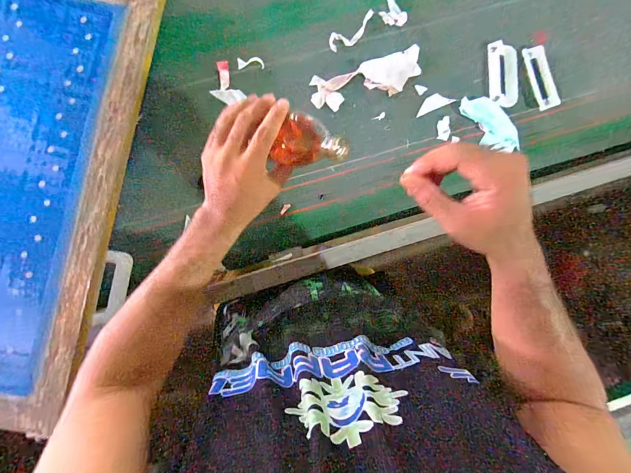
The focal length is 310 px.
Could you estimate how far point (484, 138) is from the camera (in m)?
0.601

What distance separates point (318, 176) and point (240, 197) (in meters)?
0.246

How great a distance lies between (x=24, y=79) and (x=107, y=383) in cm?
51.2

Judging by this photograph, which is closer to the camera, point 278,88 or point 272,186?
point 272,186

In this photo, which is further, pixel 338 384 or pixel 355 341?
pixel 355 341

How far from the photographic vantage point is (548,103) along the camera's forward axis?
1.946ft

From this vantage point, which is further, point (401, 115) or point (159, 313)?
point (401, 115)

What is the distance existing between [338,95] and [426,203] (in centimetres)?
38.4

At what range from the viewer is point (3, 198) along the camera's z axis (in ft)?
1.586

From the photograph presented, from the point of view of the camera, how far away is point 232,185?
1.153ft

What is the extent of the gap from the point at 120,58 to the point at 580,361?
75.3 centimetres

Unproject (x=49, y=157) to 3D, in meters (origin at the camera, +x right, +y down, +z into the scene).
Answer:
(-0.421, -0.125, 0.493)

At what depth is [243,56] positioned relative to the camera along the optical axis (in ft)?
1.866

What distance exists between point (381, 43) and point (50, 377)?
0.778 meters

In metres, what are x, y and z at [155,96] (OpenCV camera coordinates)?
(-0.271, -0.238, 0.528)

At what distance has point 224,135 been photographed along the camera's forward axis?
344 millimetres

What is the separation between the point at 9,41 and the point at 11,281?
1.268ft

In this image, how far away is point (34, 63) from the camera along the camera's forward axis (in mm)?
502

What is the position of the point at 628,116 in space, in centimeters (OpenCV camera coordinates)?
(74.9, -28.7, 74.6)

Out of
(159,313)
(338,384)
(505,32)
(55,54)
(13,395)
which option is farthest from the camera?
(505,32)

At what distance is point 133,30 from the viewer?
1.689 ft

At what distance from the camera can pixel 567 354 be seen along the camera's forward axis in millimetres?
324

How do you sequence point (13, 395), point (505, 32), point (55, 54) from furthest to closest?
point (505, 32) > point (55, 54) > point (13, 395)
